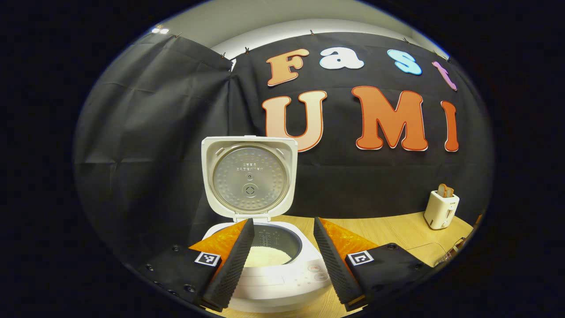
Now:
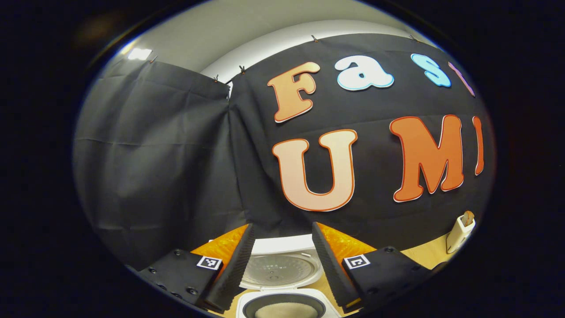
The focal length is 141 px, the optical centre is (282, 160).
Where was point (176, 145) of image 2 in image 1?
[184, 96]
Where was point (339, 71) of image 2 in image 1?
[322, 56]
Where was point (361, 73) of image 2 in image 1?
[339, 59]
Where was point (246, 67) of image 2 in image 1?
[250, 48]
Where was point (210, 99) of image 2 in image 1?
[216, 69]
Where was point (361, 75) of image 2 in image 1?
[338, 60]
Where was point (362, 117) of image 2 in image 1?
[334, 85]
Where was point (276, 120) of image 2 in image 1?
[268, 84]
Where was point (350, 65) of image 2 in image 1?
[332, 53]
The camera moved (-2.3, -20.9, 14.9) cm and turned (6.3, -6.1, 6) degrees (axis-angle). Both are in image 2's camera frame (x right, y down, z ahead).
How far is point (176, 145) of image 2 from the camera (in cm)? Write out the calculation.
Same point in image 1: (184, 96)
Lens distortion: too large to triangulate
Depth by eye ≈ 53.2 cm
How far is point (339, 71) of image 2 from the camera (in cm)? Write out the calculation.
Same point in image 1: (322, 56)
Lens distortion: too large to triangulate
Depth by eye ≈ 50.5 cm
